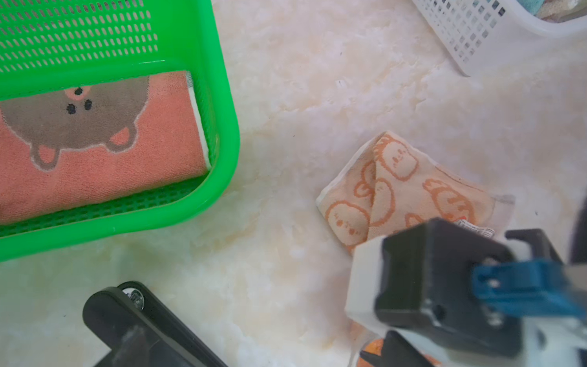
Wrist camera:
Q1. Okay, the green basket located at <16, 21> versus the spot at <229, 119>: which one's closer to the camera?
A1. The spot at <229, 119> is nearer.

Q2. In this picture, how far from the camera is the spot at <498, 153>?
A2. Its depth is about 36.5 centimetres.

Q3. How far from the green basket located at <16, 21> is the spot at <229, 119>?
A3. About 26.4 centimetres, straight-line.

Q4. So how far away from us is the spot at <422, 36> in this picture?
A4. Somewhere near 41.8 centimetres.

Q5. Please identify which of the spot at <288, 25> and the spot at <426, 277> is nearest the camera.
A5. It's the spot at <426, 277>.

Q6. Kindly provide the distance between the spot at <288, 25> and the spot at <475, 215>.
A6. Close to 32.6 centimetres.

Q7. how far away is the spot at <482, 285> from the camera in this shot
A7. Roughly 8.8 centimetres.

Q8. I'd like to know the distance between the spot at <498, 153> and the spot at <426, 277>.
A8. Looks like 35.6 centimetres.

